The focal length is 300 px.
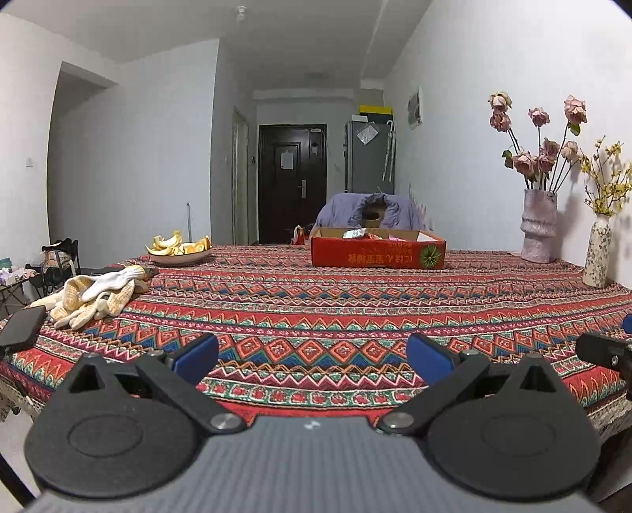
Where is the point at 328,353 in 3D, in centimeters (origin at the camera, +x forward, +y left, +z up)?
(31.4, -1.5, -9.9)

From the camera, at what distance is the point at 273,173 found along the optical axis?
16.143 feet

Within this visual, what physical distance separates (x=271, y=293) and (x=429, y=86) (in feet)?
7.318

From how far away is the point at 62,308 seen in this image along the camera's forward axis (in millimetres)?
328

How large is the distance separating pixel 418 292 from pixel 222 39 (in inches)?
132.74

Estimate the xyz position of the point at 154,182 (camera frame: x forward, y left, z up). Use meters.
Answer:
(2.789, 1.727, 0.870)

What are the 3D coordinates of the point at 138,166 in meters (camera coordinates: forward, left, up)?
(2.740, 1.956, 1.078)

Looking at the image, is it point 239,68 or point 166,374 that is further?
point 239,68

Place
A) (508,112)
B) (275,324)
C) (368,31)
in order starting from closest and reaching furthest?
(275,324) < (508,112) < (368,31)

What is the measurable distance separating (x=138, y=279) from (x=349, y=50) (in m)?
3.532

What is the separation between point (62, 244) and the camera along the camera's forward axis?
5.721ft

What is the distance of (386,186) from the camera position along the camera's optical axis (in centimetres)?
324.3

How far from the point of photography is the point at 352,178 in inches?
127.42

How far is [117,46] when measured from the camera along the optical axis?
2019 mm

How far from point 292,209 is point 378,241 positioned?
4.503 meters

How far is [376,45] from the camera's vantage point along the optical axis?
2488 mm

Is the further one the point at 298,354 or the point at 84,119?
the point at 84,119

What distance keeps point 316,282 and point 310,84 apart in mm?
4484

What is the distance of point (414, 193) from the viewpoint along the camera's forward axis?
8.248ft

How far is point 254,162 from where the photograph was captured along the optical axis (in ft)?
15.554

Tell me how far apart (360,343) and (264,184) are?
4939 mm

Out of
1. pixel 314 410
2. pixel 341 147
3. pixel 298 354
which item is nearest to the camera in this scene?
pixel 314 410

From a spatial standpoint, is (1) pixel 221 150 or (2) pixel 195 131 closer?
(2) pixel 195 131
